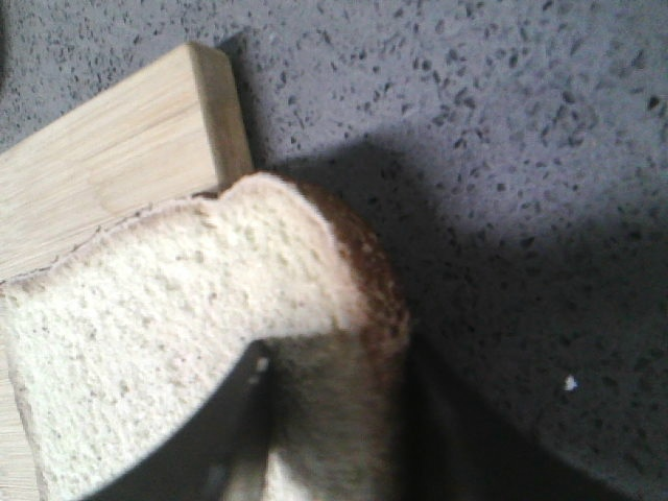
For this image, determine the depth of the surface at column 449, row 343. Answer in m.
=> ~0.130 metres
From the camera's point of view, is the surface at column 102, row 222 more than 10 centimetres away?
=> Yes
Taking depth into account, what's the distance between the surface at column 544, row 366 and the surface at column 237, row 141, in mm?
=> ~103 millimetres
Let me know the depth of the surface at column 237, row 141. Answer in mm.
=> ~154 millimetres
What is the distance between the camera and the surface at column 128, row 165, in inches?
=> ~6.7 inches
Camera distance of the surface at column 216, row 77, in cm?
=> ~15.3 centimetres
